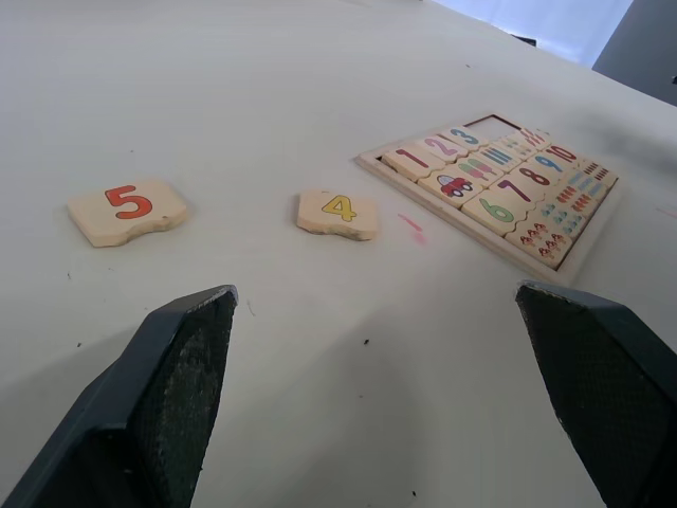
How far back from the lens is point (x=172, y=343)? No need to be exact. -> 3in
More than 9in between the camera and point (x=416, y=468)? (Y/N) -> N
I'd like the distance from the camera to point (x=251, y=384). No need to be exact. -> 5in
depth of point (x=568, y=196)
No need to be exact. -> 11in
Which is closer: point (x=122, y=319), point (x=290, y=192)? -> point (x=122, y=319)
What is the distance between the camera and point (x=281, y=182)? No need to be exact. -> 8in
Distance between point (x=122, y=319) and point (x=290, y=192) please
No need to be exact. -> 4in
